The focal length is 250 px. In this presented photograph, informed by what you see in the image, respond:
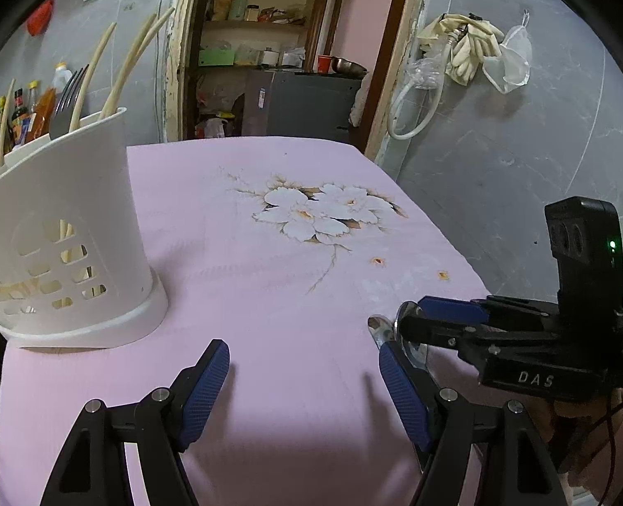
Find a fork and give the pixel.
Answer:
(63,110)

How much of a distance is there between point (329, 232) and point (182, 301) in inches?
5.85

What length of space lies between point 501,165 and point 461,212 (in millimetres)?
216

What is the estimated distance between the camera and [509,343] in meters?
0.097

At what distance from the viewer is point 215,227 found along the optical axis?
22.3 cm

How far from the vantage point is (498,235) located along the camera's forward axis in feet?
1.890

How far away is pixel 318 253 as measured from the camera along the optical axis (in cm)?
21.8

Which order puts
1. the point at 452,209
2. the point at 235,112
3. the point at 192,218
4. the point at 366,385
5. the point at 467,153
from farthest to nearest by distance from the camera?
the point at 235,112 → the point at 452,209 → the point at 467,153 → the point at 192,218 → the point at 366,385

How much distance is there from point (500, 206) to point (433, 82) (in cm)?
42.0

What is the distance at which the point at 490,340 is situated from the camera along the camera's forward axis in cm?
10.3

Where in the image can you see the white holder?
[67,246]

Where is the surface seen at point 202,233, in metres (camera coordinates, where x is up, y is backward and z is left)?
(0.019, -0.213, 0.097)

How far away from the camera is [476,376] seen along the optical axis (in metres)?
0.146

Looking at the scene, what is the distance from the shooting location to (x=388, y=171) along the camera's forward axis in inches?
37.53

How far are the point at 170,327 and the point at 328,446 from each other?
120 millimetres

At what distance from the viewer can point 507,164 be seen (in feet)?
1.675

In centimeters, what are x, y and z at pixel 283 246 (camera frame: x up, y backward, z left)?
(0.6, -21.9, 2.4)

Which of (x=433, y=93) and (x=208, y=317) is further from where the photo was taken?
(x=433, y=93)

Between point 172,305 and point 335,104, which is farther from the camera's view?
point 335,104
